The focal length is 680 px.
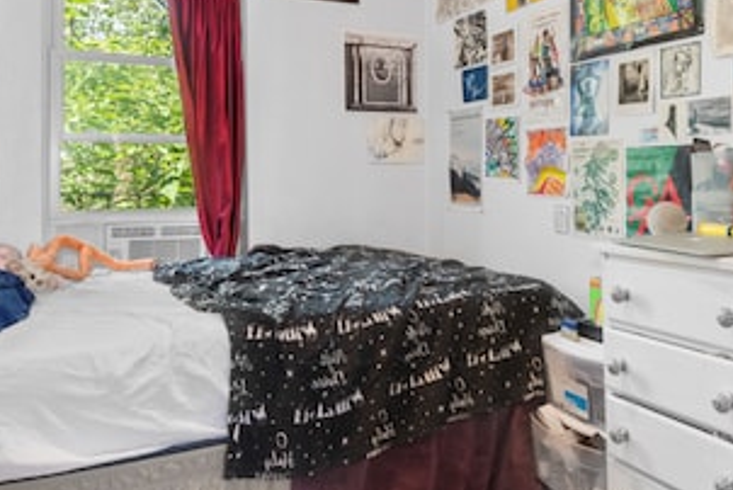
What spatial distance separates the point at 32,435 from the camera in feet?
5.98

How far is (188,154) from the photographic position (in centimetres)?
340

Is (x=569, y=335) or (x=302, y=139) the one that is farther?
(x=302, y=139)

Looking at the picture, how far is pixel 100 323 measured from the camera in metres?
2.09

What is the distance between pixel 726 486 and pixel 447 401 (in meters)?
0.93

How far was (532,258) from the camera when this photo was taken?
282 centimetres

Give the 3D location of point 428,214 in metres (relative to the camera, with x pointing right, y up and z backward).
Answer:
(0.35, 0.17, -3.66)

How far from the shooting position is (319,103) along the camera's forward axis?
3.48 metres

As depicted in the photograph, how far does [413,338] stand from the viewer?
2.16m

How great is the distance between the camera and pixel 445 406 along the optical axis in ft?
7.21

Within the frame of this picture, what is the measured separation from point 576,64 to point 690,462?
151cm

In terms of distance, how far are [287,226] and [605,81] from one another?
5.77ft

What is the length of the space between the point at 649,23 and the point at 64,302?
2.14 m

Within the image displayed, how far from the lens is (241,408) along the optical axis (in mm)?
1979

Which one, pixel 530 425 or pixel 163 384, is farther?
pixel 530 425

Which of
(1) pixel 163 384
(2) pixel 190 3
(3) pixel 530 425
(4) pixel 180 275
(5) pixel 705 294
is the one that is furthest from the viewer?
(2) pixel 190 3

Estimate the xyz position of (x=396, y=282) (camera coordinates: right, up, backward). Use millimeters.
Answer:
(123, -127, -2492)

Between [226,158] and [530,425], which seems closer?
[530,425]

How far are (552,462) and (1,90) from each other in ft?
8.65

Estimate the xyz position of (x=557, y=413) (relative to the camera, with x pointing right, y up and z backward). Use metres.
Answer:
(0.62, -0.54, -2.19)

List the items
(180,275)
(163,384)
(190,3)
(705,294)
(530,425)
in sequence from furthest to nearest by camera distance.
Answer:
1. (190,3)
2. (180,275)
3. (530,425)
4. (163,384)
5. (705,294)

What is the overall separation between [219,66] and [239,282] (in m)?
1.24

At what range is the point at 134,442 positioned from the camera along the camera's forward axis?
6.28ft
